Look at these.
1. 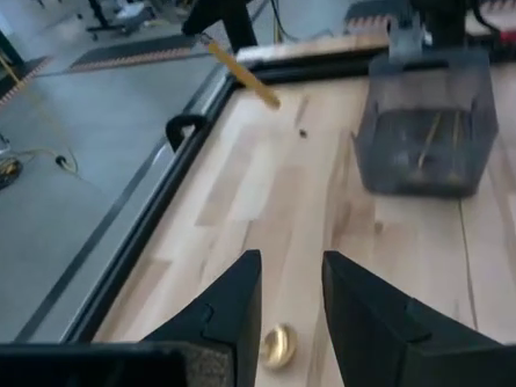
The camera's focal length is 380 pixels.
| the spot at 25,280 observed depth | 1.75 m |
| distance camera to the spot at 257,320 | 0.08 m |
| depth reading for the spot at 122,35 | 4.19 m |
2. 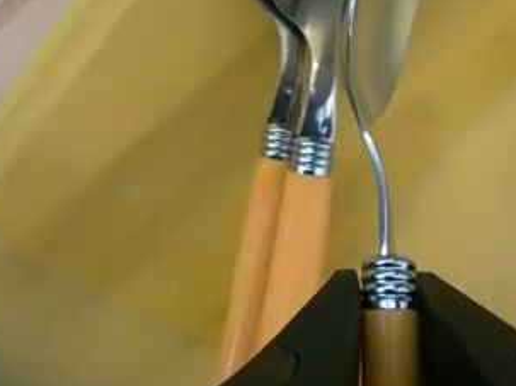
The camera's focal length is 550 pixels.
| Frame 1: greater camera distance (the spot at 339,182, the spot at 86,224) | the spot at 86,224 |
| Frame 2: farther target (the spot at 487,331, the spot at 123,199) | the spot at 123,199 |
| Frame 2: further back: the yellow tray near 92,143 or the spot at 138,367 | the spot at 138,367 |
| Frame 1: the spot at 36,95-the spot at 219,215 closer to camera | the spot at 219,215 |
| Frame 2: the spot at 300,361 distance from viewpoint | 0.07 m |
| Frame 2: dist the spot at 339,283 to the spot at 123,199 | 0.10 m |
